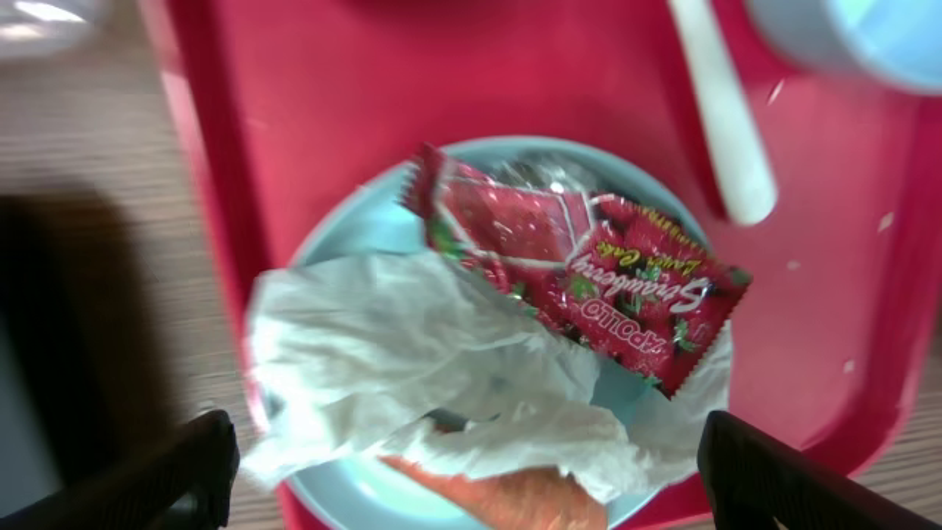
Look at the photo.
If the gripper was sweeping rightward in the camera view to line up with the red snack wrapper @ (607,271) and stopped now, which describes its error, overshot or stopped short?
Stopped short.
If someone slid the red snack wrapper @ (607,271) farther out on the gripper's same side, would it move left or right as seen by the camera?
Right.
